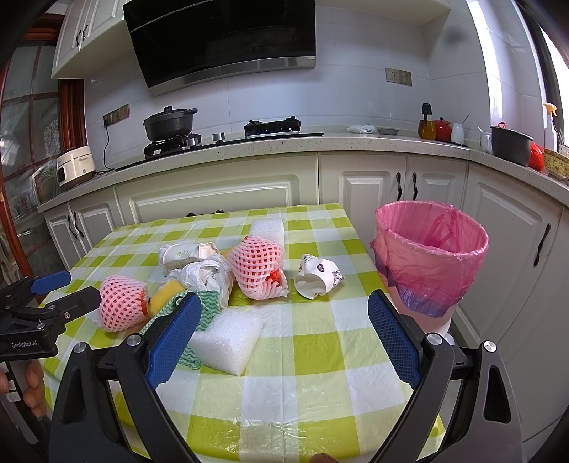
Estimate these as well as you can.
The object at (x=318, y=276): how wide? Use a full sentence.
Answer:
The real-world width of the object at (x=318, y=276) is close to 6.1 cm.
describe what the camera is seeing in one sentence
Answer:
Robot gripper arms reach toward a table with assorted crumpled and wrapped items on a checkered cloth, with a pink-lined bin beside it and kitchen counters behind.
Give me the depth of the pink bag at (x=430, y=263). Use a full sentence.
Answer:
The camera is separated from the pink bag at (x=430, y=263) by 26.6 cm.
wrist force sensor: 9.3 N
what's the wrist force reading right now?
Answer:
The wrist force sensor reads 9.3 N.
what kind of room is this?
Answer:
It's a kitchen.
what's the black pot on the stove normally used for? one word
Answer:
Cooking
